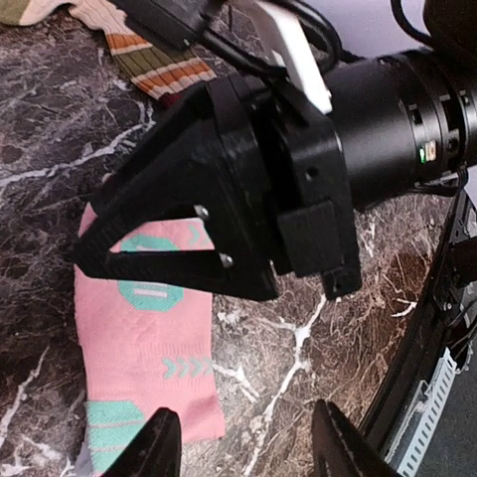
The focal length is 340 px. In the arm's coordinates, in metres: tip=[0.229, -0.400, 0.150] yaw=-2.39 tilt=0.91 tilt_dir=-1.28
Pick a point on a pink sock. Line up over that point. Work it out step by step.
Pink sock: at (144, 333)
Going straight down, the gripper lands at: (150, 392)
Error right in the image ≈ -0.003 m
Error up in the image ≈ 0.037 m
Image right, in the arm's axes = (cos(yaw), sin(yaw)) = (cos(-2.39), sin(-2.39)) = (-0.731, -0.683)
Image up, in the arm's axes = (-sin(yaw), cos(yaw)) = (0.683, -0.731)
Move = error right · image right + error up · image up = -0.003 · (-0.731, -0.683) + 0.037 · (0.683, -0.731) = (0.027, -0.025) m
Goal = tip + move = (0.229, -0.400) + (0.027, -0.025) = (0.256, -0.425) m
Length of the move = √(0.027² + (-0.025)²) = 0.037 m
Lined up already (within 0.02 m)? 0.037 ≥ 0.02, so no
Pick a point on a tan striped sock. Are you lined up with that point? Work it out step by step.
Tan striped sock: at (160, 74)
Going straight down, the gripper lands at: (150, 392)
Error right in the image ≈ -0.013 m, after correcting for the viewing angle (in raw pixels, the point is right of the landing spot)
Error up in the image ≈ 0.263 m
Image right, in the arm's axes = (cos(yaw), sin(yaw)) = (cos(-2.39), sin(-2.39)) = (-0.731, -0.683)
Image up, in the arm's axes = (-sin(yaw), cos(yaw)) = (0.683, -0.731)
Move = error right · image right + error up · image up = -0.013 · (-0.731, -0.683) + 0.263 · (0.683, -0.731) = (0.189, -0.183) m
Goal = tip + move = (0.229, -0.400) + (0.189, -0.183) = (0.418, -0.583) m
Length of the move = √(0.189² + (-0.183)²) = 0.263 m
Lined up (within 0.02 m)? 0.263 ≥ 0.02, so no
